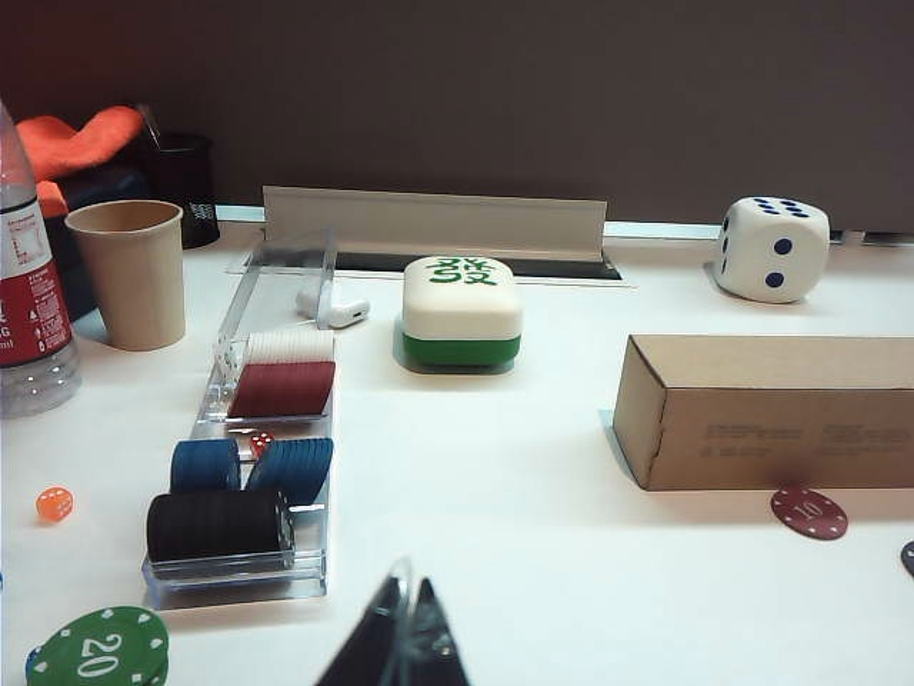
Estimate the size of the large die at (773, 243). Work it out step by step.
Actual span ≈ 10.1 cm
Opposite edges: (763, 301), (781, 198)
Span in pixels = √((781 - 763)² + (301 - 198)²) = 105 px
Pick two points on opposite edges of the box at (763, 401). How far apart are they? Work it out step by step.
Actual span ≈ 8.9 cm
Opposite edges: (763, 336), (763, 488)
Span in pixels = 488 - 336 = 152 px
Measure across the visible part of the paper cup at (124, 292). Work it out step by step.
Actual span ≈ 10.9 cm
Opposite edges: (123, 200), (126, 349)
Span in pixels = √((126 - 123)² + (349 - 200)²) = 149 px
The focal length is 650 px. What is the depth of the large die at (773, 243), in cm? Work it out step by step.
Distance from the camera = focal length · actual span / span in pixels = 650 · 10.1 / 105 = 62.5 cm
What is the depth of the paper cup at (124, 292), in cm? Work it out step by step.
Distance from the camera = focal length · actual span / span in pixels = 650 · 10.9 / 149 = 47.6 cm
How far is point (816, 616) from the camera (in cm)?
29.5
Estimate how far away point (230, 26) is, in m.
0.64
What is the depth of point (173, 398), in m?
0.43
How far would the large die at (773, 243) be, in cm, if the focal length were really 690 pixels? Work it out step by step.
Distance from the camera = focal length · actual span / span in pixels = 690 · 10.1 / 105 = 66.4 cm
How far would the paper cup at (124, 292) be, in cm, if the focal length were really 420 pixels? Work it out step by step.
Distance from the camera = focal length · actual span / span in pixels = 420 · 10.9 / 149 = 30.7 cm
